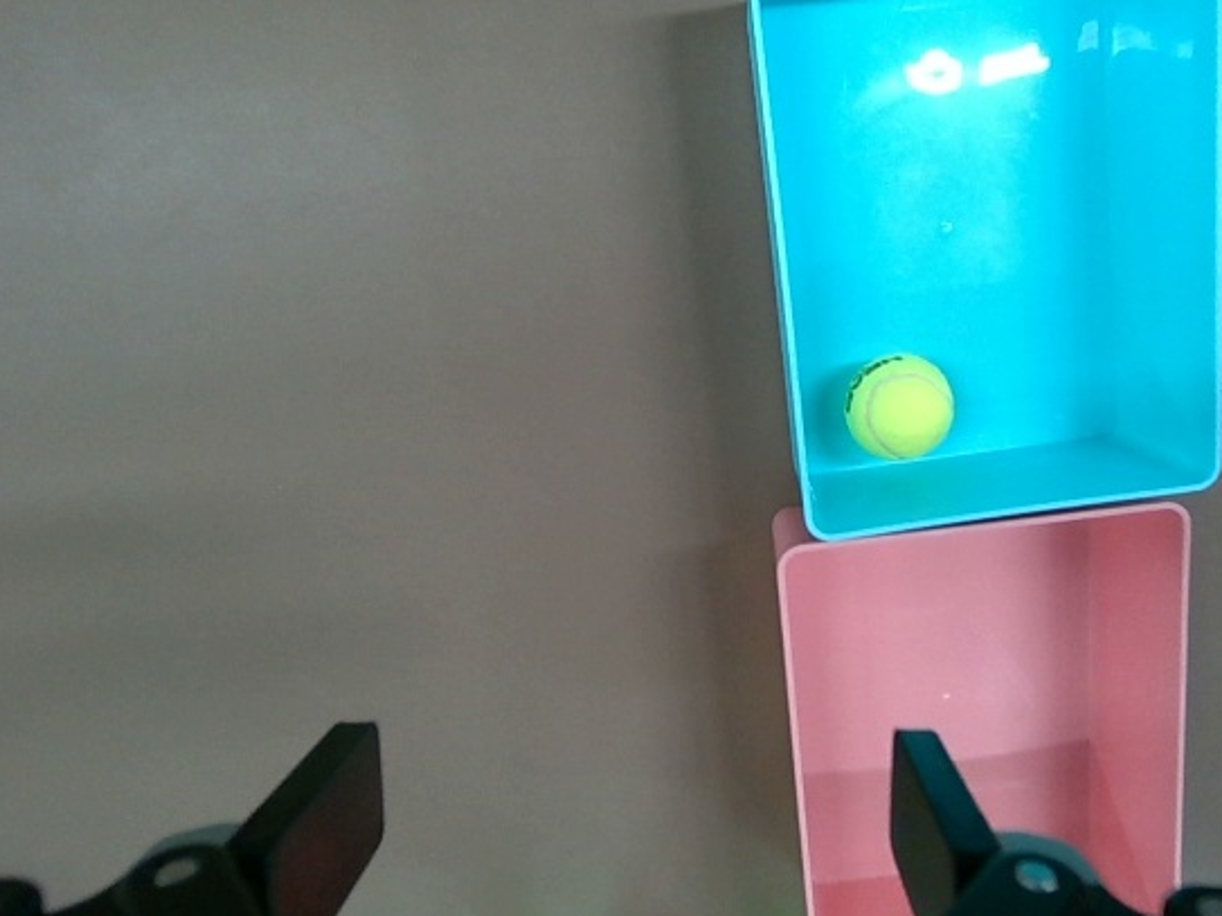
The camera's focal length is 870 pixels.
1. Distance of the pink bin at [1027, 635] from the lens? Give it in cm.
About 61.4 centimeters.
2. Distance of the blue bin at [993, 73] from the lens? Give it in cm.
About 53.4 centimeters.
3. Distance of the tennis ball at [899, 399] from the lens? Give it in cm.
About 51.5 centimeters.
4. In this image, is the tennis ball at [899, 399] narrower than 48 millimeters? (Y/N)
N
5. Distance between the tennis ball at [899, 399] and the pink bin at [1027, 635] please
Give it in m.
approx 0.223 meters
